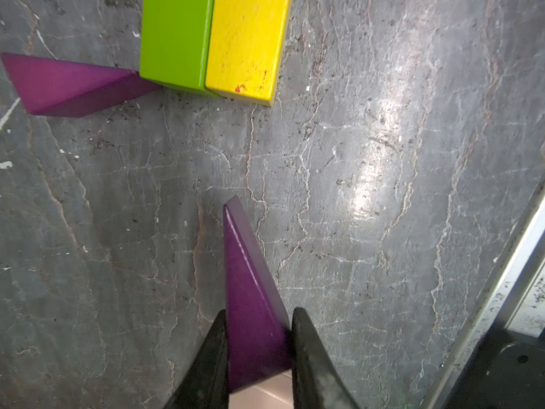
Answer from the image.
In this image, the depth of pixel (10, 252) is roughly 15.4 cm.
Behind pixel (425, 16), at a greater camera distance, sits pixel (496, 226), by 2.7 cm.
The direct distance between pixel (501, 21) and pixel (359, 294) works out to 15.1 cm.
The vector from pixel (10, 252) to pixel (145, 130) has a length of 13.7 cm.
